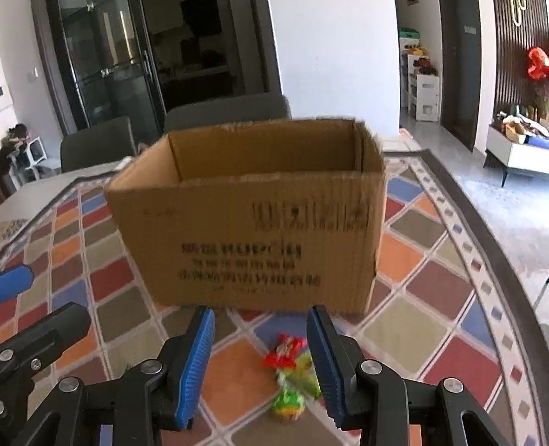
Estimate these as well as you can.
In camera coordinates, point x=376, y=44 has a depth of 1.12 m.
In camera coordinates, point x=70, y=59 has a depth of 1.35 m.
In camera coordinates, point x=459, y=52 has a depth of 2.31 m.
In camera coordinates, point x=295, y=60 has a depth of 1.22 m.
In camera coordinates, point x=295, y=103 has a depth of 1.36 m.
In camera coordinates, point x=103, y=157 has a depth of 0.88 m.
